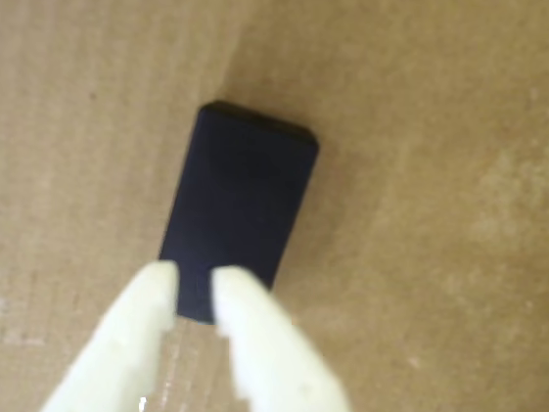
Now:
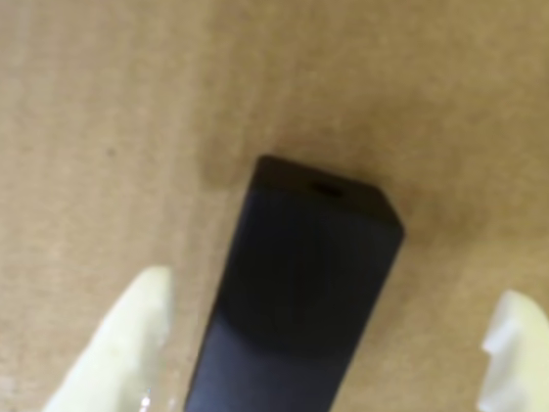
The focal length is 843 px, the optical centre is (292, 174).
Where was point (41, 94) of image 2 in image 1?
[38, 48]
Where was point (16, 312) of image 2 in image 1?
[10, 235]
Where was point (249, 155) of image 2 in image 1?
[205, 100]
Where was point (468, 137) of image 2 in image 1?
[379, 85]
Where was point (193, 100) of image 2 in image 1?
[159, 54]
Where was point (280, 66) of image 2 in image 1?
[229, 26]
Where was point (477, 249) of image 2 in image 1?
[390, 181]
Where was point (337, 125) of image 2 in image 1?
[275, 75]
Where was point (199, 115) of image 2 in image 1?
[164, 67]
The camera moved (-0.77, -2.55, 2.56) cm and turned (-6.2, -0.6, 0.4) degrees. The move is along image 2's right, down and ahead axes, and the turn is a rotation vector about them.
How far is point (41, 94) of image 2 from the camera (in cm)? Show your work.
In image 1: (38, 48)
Lens distortion: small
Corrected for the turn = (38, 48) rotated by (6.2, 0.6, -0.4) degrees = (41, -45)
Shift in y = -45 - 94 = -139 px
Pixels from centre = -45 - 174 = -219 px
Depth = (focal length * move down - pixels from centre * move ahead) / shift = (843 * (-2.55) - (-219) * 2.56) / (-139) = (-2149.65 - (-560.64)) / (-139) = -1589.01 / (-139) = 11.4 cm
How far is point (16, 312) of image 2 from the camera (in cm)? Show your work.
In image 1: (10, 235)
Lens distortion: small
Corrected for the turn = (10, 235) rotated by (6.2, 0.6, -0.4) degrees = (20, 146)
Shift in y = 146 - 312 = -166 px
Pixels from centre = 146 - 174 = -28 px
Depth = (focal length * move down - pixels from centre * move ahead) / shift = (843 * (-2.55) - (-28) * 2.56) / (-166) = (-2149.65 - (-71.68)) / (-166) = -2077.97 / (-166) = 12.5 cm
